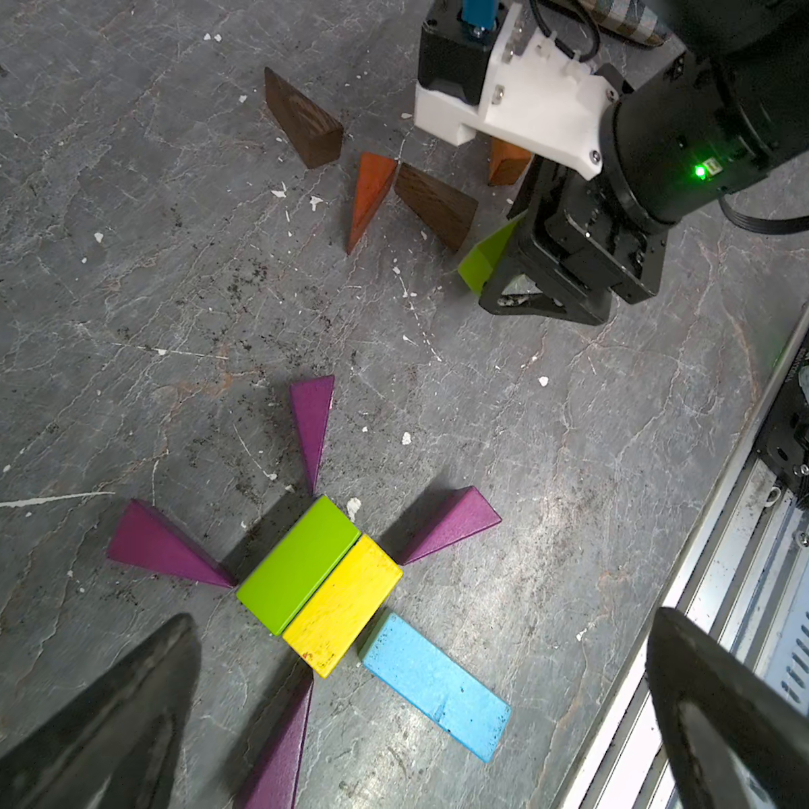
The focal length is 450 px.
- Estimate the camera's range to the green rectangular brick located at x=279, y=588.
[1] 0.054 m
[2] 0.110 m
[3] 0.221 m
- 3
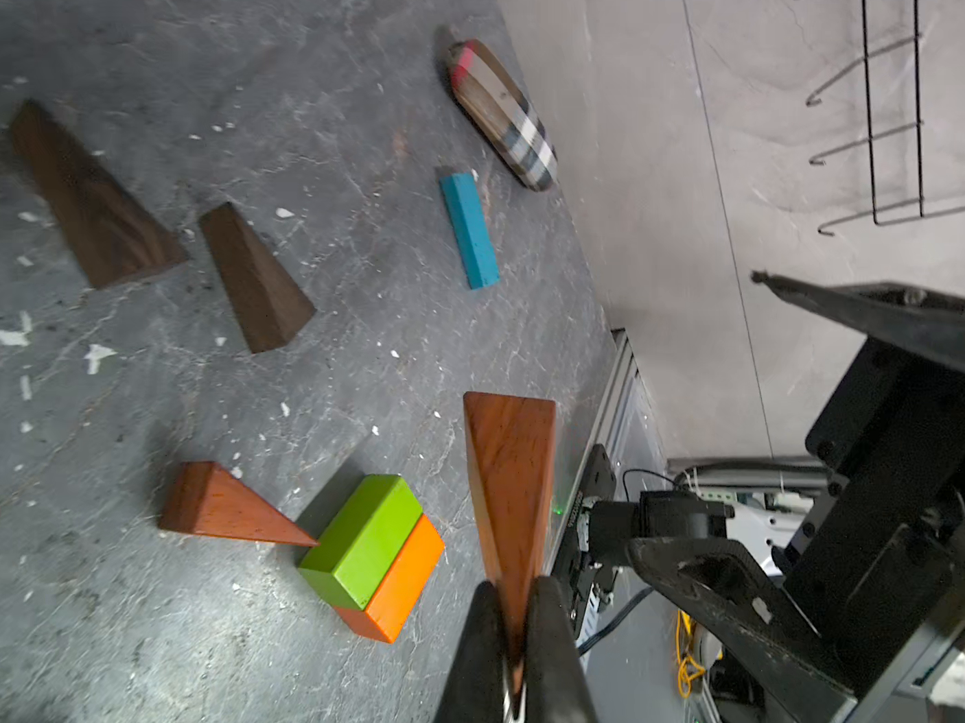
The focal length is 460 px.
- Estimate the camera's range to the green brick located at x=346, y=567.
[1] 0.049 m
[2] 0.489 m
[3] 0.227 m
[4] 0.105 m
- 3
